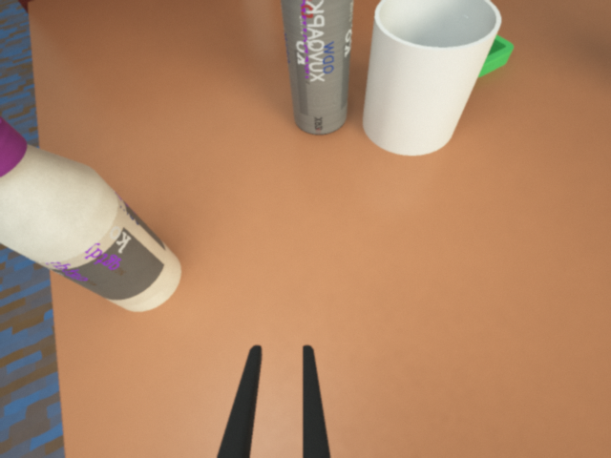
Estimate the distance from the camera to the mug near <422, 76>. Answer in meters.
0.231 meters.
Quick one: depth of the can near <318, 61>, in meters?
0.249 meters.
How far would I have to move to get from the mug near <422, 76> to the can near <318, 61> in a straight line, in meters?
0.079 meters.
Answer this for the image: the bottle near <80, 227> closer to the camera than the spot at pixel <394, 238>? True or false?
True.
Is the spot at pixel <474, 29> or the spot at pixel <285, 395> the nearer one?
The spot at pixel <285, 395>.
